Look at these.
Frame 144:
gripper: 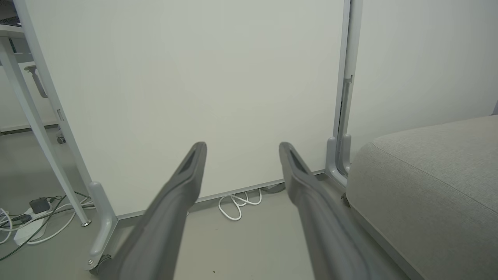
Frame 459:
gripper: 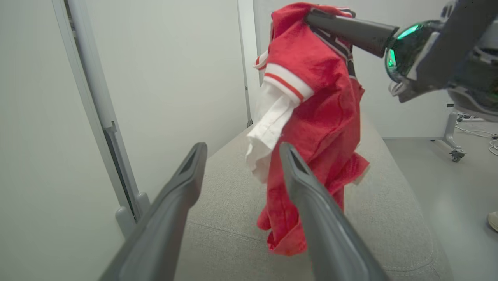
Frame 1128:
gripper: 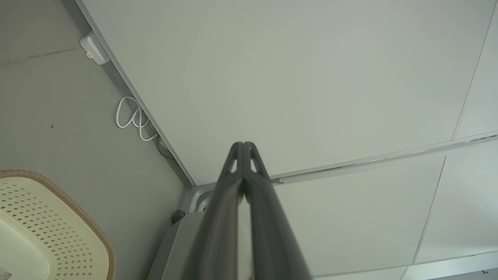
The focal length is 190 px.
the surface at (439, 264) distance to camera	1207 millimeters
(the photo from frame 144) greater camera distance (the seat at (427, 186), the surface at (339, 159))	the surface at (339, 159)
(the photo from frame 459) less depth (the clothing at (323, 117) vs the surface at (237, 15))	the clothing at (323, 117)
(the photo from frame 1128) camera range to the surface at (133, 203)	671 millimeters
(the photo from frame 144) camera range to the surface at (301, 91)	748 millimeters
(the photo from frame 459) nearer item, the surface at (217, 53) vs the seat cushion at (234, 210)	the seat cushion at (234, 210)
